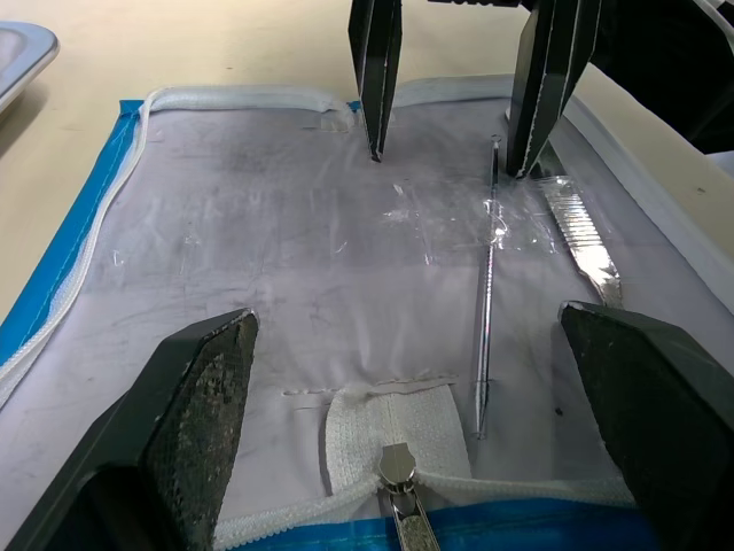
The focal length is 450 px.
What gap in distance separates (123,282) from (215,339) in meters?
0.054

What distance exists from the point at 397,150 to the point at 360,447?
10.3 centimetres

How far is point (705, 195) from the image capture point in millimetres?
146

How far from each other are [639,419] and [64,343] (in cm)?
11.8

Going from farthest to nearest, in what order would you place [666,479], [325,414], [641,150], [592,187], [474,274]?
1. [641,150]
2. [592,187]
3. [474,274]
4. [325,414]
5. [666,479]

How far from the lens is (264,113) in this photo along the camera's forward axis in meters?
0.177

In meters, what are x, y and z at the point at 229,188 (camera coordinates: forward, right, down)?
(0.143, -0.043, -0.027)

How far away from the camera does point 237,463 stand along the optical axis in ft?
0.282

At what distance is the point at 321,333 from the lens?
0.347 feet

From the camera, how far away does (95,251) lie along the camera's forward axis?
125 mm

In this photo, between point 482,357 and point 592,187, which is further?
point 592,187

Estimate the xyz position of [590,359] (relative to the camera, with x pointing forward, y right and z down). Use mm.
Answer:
(88, 43, 16)

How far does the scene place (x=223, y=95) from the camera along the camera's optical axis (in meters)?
0.179

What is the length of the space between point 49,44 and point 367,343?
0.662 ft

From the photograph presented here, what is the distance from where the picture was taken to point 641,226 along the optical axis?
129 mm

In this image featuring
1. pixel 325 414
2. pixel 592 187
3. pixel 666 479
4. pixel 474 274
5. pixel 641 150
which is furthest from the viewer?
pixel 641 150

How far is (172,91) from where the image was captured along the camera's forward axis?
0.592 ft

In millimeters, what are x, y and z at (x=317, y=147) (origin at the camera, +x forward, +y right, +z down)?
(159, -17, -45)

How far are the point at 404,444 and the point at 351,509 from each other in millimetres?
15

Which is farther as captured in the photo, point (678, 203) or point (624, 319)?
point (678, 203)

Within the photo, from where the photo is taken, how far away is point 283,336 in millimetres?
105

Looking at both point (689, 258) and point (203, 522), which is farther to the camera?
point (689, 258)
